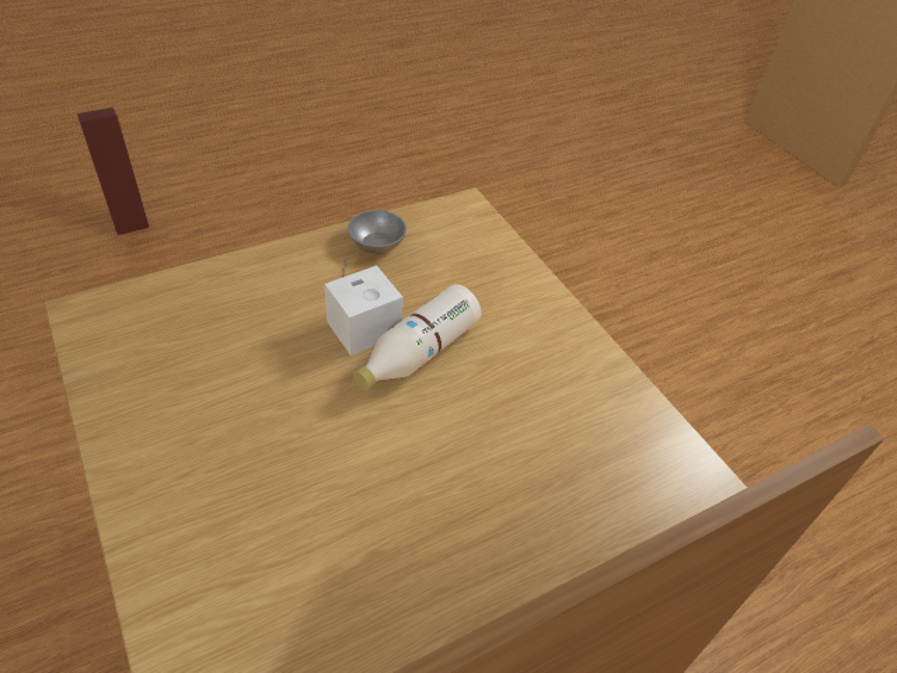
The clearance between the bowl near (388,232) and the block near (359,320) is 94 millimeters.
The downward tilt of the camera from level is 47 deg.
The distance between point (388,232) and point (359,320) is 274 millimeters.
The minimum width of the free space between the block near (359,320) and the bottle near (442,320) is 9 millimeters.
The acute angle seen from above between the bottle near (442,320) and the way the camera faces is 38 deg.
